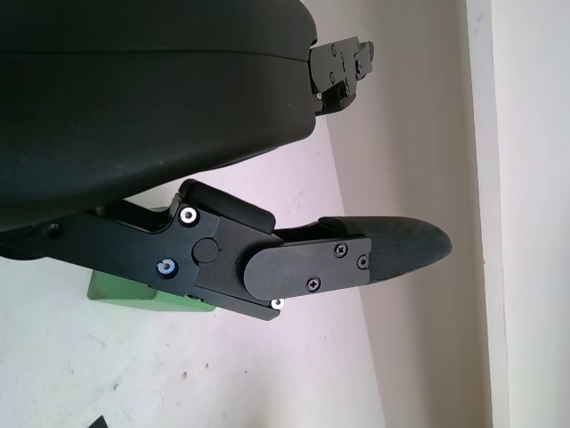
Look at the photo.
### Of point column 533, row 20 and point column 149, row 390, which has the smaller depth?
point column 149, row 390

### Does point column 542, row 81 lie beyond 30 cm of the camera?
yes

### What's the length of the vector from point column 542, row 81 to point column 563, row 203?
around 18.4 cm

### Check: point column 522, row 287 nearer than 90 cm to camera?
yes

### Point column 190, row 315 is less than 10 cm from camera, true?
no

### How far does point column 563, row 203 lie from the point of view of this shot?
around 52.3 cm

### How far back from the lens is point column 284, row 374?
around 32.6 cm

